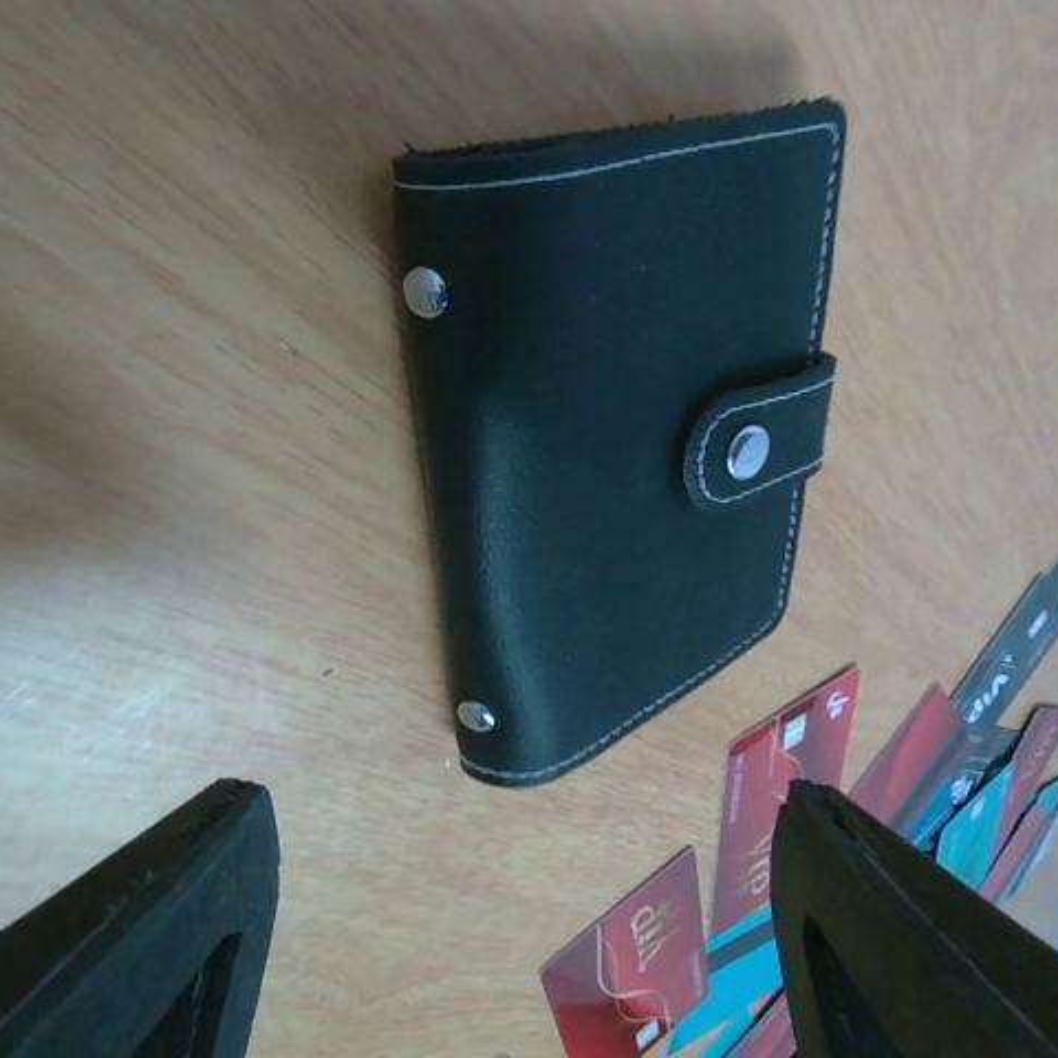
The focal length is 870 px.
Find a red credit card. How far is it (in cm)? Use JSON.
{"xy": [1045, 726], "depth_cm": 38.8}
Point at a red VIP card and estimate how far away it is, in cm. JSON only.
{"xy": [629, 975], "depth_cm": 24.5}
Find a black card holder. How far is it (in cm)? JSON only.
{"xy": [616, 292], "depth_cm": 12.0}
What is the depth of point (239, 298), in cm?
10.8
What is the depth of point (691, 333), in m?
0.132
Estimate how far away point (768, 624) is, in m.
0.183
